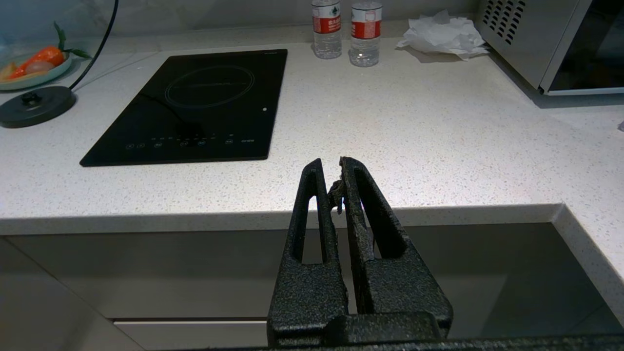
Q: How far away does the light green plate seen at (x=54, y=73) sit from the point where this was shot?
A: From the lens, the light green plate seen at (x=54, y=73) is about 755 millimeters away.
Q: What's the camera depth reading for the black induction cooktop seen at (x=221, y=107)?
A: The camera sees the black induction cooktop seen at (x=221, y=107) at a depth of 615 millimeters.
